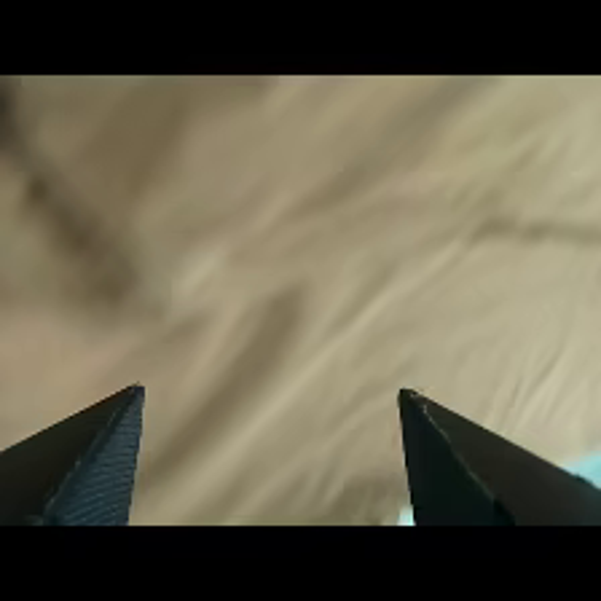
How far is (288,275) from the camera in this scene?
0.24 metres

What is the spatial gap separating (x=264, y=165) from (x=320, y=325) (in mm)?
81

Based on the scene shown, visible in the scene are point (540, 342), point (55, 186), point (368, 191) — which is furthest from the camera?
point (540, 342)

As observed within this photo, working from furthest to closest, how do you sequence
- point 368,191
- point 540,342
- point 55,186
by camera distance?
1. point 540,342
2. point 368,191
3. point 55,186

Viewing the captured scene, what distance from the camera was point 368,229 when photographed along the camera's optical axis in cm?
25.4

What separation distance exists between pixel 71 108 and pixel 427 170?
0.467 feet

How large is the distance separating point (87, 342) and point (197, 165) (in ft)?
0.22

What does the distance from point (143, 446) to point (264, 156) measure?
119 mm

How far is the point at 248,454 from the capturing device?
286mm

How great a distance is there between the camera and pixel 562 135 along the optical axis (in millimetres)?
292

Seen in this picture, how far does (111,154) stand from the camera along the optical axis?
182 mm

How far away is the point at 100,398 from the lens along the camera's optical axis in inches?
8.87

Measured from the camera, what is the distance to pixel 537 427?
44.4 centimetres

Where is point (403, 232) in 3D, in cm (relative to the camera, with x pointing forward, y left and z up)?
(26.6, -5.1, 3.3)

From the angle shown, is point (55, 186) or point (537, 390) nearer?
point (55, 186)

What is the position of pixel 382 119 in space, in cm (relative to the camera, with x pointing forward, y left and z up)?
(22.9, -3.6, 6.8)

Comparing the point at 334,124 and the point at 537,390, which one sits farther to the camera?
the point at 537,390

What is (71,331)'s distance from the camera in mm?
204

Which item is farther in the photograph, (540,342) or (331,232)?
(540,342)

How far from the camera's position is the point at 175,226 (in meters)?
0.20

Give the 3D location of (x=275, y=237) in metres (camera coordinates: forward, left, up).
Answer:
(0.230, 0.002, 0.026)

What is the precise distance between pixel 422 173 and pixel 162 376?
128 millimetres

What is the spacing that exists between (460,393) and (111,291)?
22.5 centimetres
